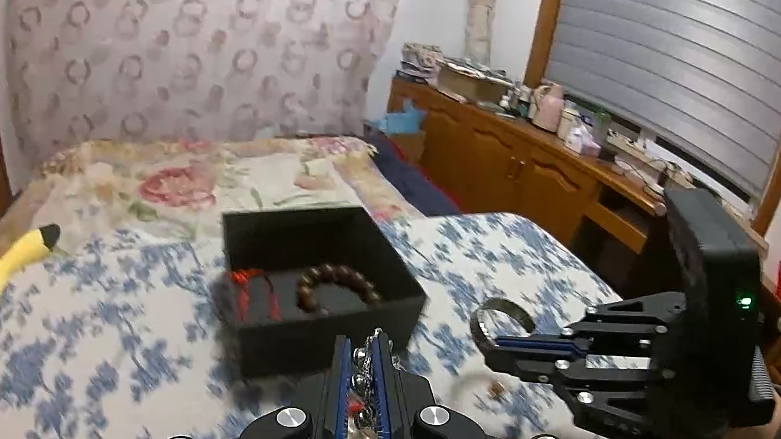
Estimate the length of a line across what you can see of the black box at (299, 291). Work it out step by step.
True size ≈ 13.5 cm
Edge pixels: (224, 295), (419, 285)
Apparent size = sqrt((419 - 224)^2 + (295 - 285)^2) = 195 px
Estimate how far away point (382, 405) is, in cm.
8.7
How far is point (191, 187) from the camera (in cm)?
102.8
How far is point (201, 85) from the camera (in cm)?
172.9
